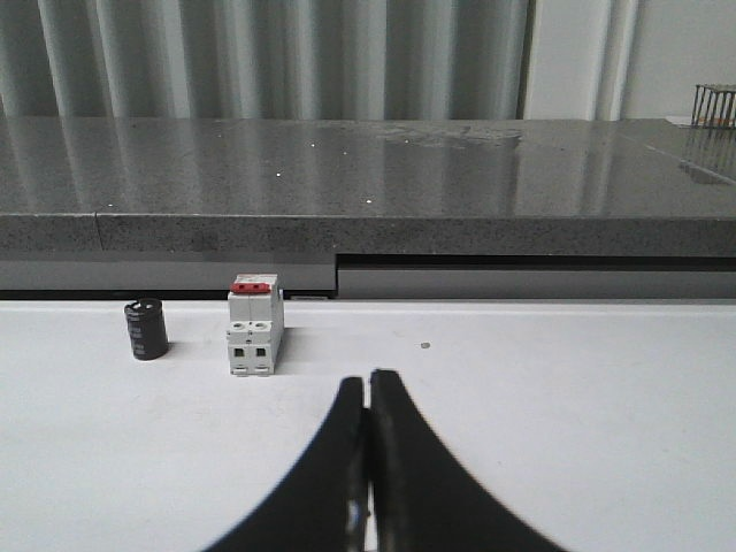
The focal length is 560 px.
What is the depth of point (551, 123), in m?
1.016
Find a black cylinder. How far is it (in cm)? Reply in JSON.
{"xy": [144, 315], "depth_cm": 47.3}
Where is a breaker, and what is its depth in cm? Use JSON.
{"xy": [254, 298], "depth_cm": 45.7}
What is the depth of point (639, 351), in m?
0.503
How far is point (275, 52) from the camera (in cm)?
106.6
